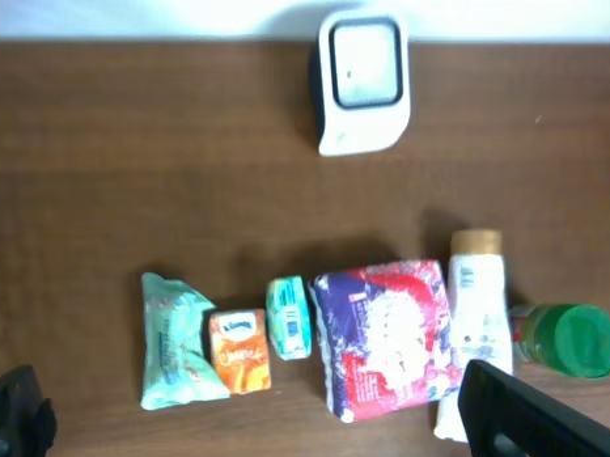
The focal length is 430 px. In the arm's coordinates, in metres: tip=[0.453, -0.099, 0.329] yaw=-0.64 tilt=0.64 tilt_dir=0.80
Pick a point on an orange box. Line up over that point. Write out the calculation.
Orange box: at (236, 328)
Going straight down, the gripper lands at: (220, 329)
Gap right in the image ≈ 0.015 m
Gap up in the image ≈ 0.001 m
Image right, in the arm's axes = (cos(yaw), sin(yaw)) = (cos(-0.64), sin(-0.64)) = (0.802, -0.597)
Image up, in the arm's axes = (-sin(yaw), cos(yaw)) = (0.597, 0.802)
Move = gap right × image right + gap up × image up = 0.015 × (0.802, -0.597) + 0.001 × (0.597, 0.802) = (0.013, -0.008) m
Goal = tip + move = (0.453, -0.099) + (0.013, -0.008) = (0.466, -0.107) m
Distance to move = √(0.013² + (-0.008)²) = 0.015 m
Lined up already (within 0.02 m)? 0.015 < 0.02, so yes
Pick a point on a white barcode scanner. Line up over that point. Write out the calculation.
White barcode scanner: at (359, 67)
Going straight down, the gripper lands at: (220, 329)
Gap right in the image ≈ 0.127 m
Gap up in the image ≈ 0.251 m
Image right, in the arm's axes = (cos(yaw), sin(yaw)) = (cos(-0.64), sin(-0.64)) = (0.802, -0.597)
Image up, in the arm's axes = (-sin(yaw), cos(yaw)) = (0.597, 0.802)
Move = gap right × image right + gap up × image up = 0.127 × (0.802, -0.597) + 0.251 × (0.597, 0.802) = (0.252, 0.125) m
Goal = tip + move = (0.453, -0.099) + (0.252, 0.125) = (0.705, 0.026) m
Distance to move = √(0.252² + 0.125²) = 0.281 m
Lined up already (within 0.02 m)? 0.281 ≥ 0.02, so no
